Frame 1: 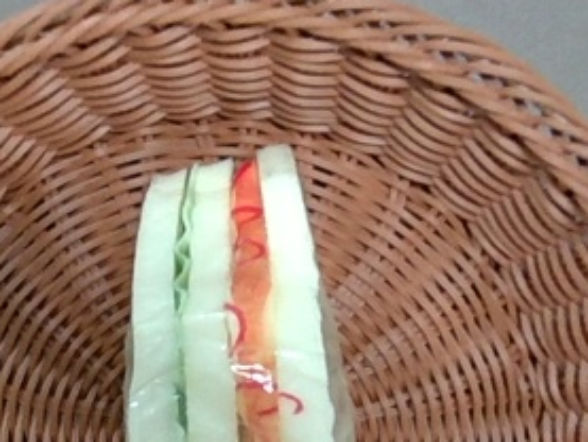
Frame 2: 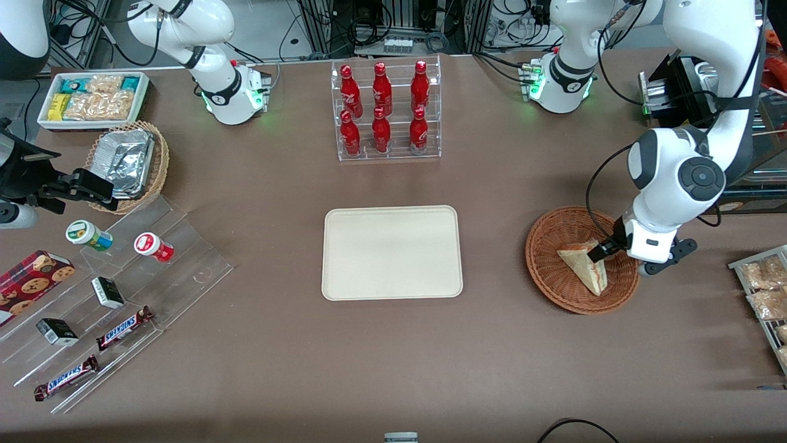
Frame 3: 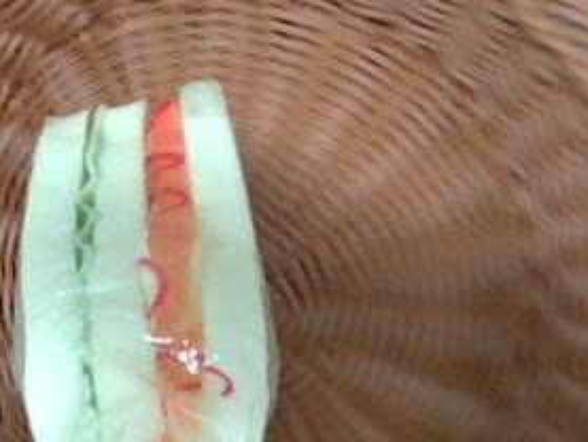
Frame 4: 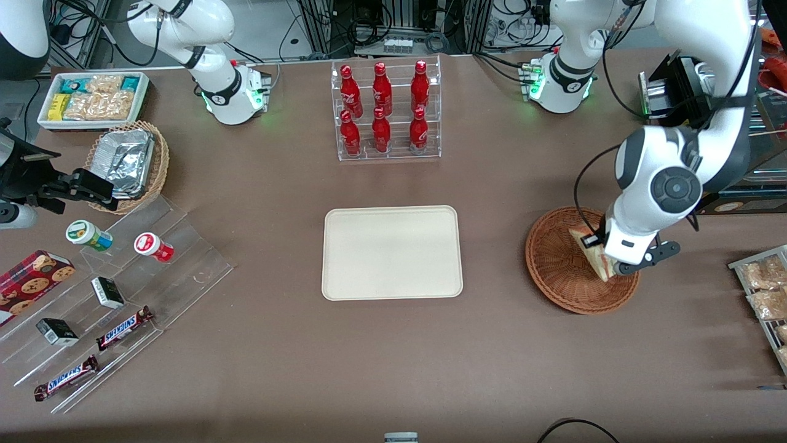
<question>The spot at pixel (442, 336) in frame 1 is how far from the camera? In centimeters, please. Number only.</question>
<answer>27.7</answer>
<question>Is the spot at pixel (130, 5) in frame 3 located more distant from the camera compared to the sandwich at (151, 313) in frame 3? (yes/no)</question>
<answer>Yes</answer>
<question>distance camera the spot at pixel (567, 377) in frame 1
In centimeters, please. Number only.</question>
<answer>27.0</answer>
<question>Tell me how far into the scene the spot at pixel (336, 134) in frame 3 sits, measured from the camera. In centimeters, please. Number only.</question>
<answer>29.5</answer>
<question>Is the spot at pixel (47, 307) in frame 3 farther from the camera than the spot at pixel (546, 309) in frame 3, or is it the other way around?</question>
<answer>spot at pixel (546, 309) in frame 3</answer>
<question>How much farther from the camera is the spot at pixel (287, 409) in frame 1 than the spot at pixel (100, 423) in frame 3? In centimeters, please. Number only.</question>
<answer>4.3</answer>
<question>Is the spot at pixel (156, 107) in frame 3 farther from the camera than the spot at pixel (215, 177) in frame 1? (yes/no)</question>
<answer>No</answer>
